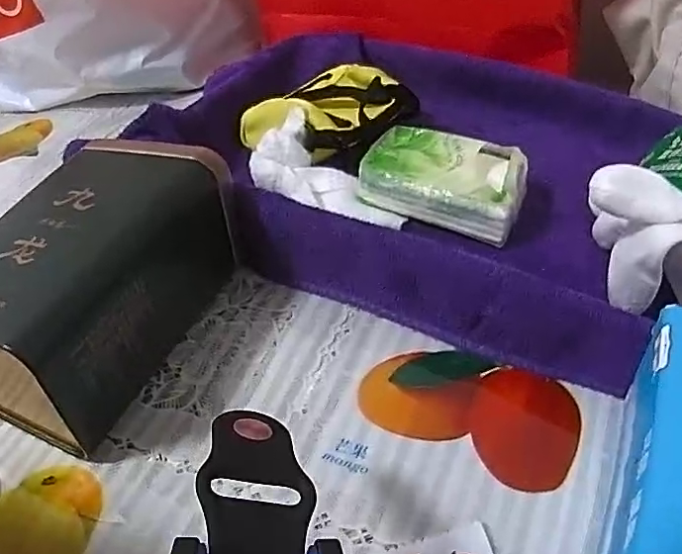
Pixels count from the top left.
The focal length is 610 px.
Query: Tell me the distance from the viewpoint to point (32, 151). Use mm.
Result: 403
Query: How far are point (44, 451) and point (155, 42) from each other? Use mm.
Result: 317
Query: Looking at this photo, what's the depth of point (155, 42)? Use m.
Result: 0.411
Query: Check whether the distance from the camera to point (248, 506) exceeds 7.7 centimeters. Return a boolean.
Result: true
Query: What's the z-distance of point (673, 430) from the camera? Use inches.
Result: 5.5
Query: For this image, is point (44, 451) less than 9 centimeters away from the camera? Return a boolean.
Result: false
